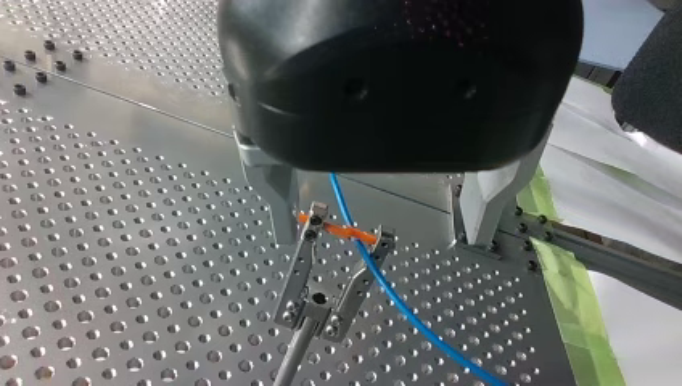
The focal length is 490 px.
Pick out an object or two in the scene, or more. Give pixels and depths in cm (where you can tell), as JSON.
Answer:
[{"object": "blue cable", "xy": [402, 303]}, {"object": "fork clip", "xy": [298, 272], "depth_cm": 18.9}]

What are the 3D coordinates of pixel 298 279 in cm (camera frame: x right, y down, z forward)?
(-1.9, 2.8, 19.0)

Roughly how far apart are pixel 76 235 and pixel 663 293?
1.835ft

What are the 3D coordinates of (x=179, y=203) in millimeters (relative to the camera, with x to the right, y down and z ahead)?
(-134, -4, 391)

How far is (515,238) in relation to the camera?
50.7 cm

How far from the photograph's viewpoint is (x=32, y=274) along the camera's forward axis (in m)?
0.31

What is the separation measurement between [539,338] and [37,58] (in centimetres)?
53.5

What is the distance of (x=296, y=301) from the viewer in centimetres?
19.7

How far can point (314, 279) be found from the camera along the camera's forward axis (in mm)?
379

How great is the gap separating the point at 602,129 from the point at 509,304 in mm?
634

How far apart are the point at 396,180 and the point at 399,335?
200mm

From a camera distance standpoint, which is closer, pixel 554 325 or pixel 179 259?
pixel 179 259

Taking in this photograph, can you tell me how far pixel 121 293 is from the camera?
314 millimetres

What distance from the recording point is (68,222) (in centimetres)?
34.8

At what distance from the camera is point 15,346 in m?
0.27

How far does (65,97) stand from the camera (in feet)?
1.47

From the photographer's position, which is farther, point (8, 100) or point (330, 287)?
point (8, 100)
